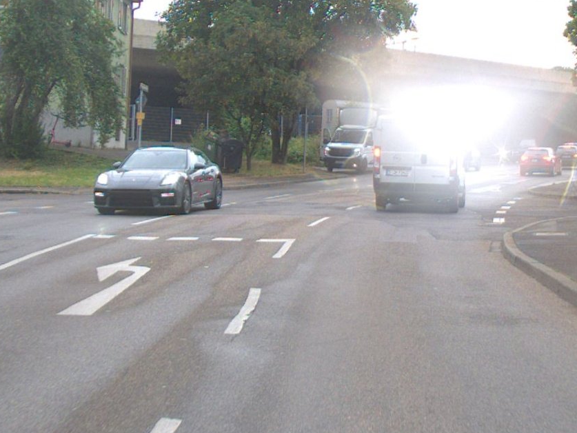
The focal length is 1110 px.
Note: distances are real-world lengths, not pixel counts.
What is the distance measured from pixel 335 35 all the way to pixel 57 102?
1305 cm

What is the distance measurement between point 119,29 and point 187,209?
30.2 meters

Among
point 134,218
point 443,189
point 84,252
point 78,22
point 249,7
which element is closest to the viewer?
point 84,252

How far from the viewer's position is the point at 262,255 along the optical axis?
16.0 metres

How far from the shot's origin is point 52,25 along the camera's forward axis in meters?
39.9

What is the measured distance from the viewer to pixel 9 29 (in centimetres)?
3987

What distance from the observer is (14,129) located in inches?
1657

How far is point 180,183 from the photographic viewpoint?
2439 centimetres

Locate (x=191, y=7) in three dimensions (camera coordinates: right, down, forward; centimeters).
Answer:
(-449, -928, 5180)

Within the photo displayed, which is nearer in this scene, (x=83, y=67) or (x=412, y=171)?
(x=412, y=171)

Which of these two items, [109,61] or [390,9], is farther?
[390,9]

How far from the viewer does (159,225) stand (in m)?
21.4

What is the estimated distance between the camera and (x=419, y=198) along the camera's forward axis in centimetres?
2610

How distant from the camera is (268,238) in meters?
18.5

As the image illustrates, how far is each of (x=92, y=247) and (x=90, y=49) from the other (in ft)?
84.1

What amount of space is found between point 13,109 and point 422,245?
2485cm

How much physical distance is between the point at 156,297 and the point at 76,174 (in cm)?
2885

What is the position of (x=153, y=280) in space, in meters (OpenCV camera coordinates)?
(-1.56, 0.71, 13.12)

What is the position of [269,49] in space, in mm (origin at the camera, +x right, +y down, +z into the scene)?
(-800, -6775, 47501)

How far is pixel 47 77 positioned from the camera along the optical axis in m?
39.4

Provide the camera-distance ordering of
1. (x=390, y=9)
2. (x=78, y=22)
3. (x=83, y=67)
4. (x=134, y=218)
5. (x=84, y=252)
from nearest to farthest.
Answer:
(x=84, y=252)
(x=134, y=218)
(x=83, y=67)
(x=78, y=22)
(x=390, y=9)

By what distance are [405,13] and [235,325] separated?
151 feet
